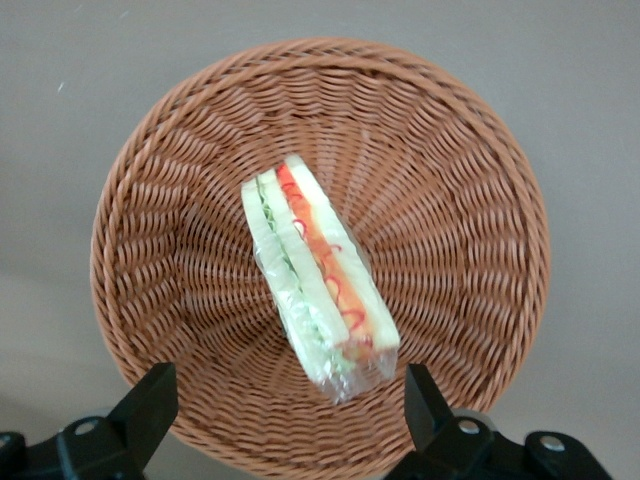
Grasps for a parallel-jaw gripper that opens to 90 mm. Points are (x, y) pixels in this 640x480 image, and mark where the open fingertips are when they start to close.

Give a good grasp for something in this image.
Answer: [[320, 396], [373, 245]]

